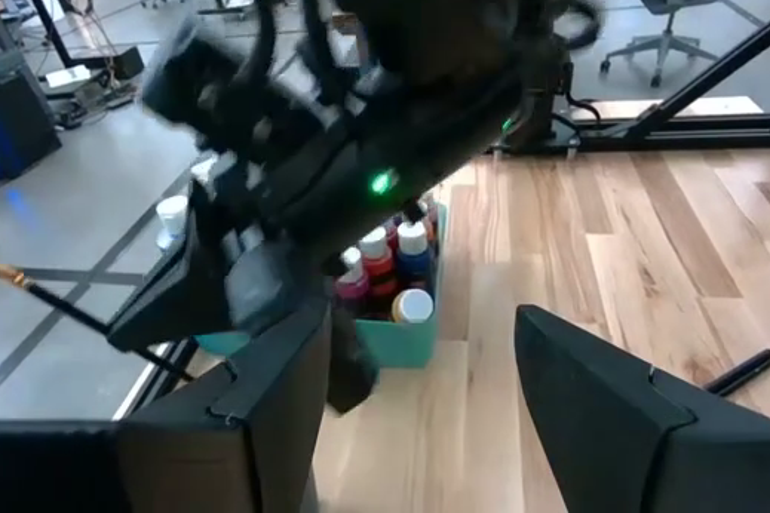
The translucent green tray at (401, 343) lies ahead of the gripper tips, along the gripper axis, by 10.7 inches.
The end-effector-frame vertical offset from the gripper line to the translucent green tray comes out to 6.5 inches down.
